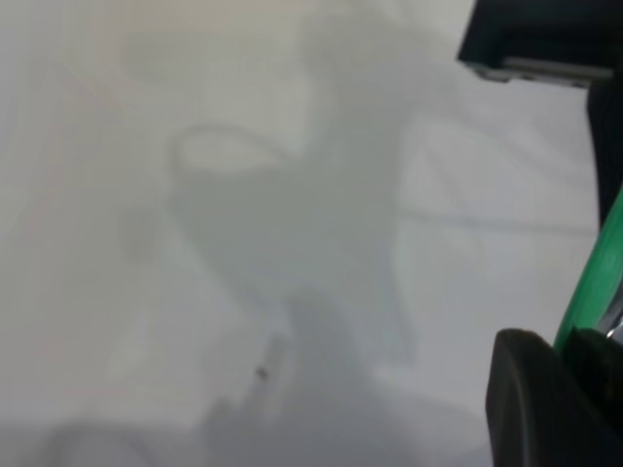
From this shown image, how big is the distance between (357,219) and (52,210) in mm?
159

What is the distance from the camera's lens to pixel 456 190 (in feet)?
1.222

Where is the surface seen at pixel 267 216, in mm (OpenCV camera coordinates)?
(-28, -13, 322)

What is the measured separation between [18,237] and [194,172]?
0.294 ft

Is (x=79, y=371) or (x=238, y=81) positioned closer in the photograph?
(x=79, y=371)

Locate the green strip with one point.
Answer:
(596,278)

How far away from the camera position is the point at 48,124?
11.82 inches

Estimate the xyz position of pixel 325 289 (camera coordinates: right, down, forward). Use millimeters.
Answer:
(4, 26, 321)

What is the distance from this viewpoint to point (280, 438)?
0.950ft

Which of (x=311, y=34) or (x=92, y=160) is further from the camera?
(x=311, y=34)

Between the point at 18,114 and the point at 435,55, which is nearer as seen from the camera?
the point at 18,114

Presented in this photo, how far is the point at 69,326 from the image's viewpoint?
0.274 meters

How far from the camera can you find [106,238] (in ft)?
0.957

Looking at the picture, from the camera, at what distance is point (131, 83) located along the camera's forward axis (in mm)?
322

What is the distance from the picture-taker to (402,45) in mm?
393

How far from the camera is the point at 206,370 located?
28.8 cm

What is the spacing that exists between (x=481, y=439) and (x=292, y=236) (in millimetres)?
154

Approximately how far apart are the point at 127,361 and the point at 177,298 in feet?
0.123
